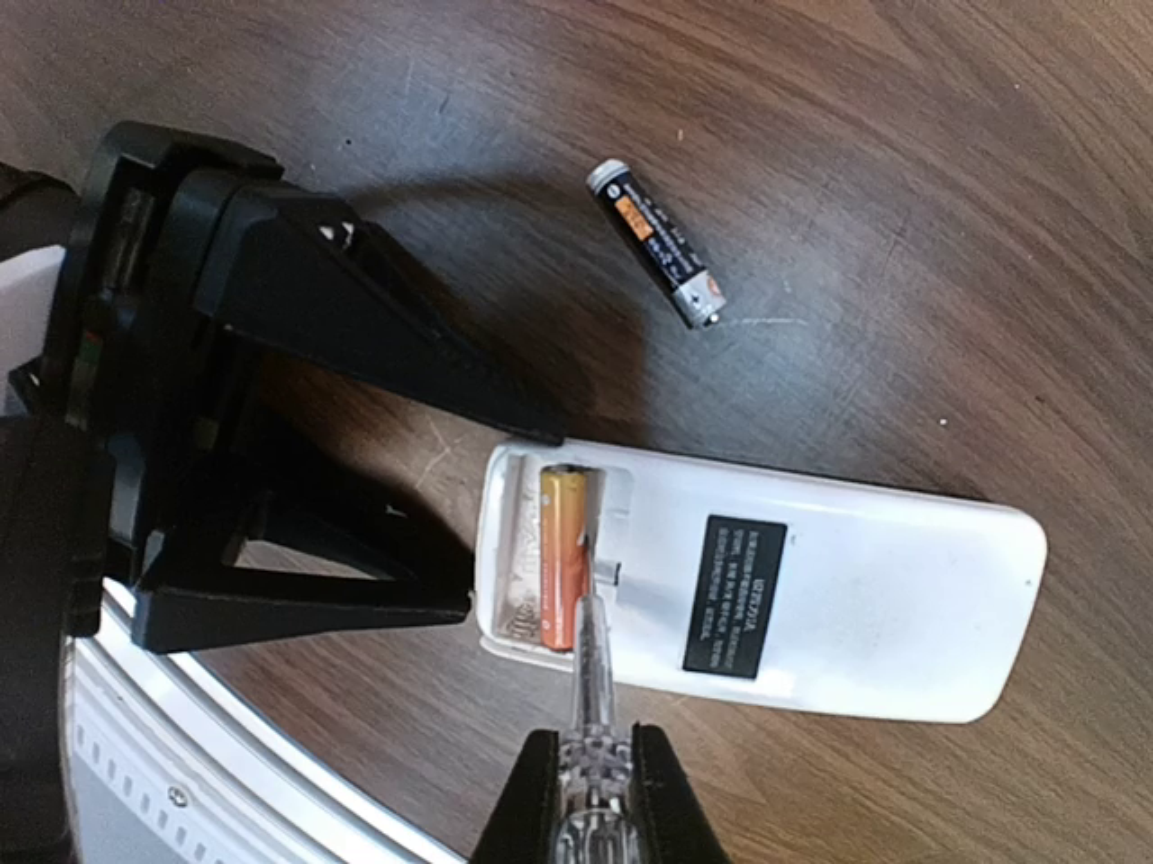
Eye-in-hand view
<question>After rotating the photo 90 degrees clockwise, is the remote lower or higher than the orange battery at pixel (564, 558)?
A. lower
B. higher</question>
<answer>A. lower</answer>
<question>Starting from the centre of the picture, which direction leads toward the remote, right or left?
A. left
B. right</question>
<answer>B. right</answer>
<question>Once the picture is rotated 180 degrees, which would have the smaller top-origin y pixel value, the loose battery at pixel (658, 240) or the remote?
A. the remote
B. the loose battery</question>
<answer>A. the remote</answer>
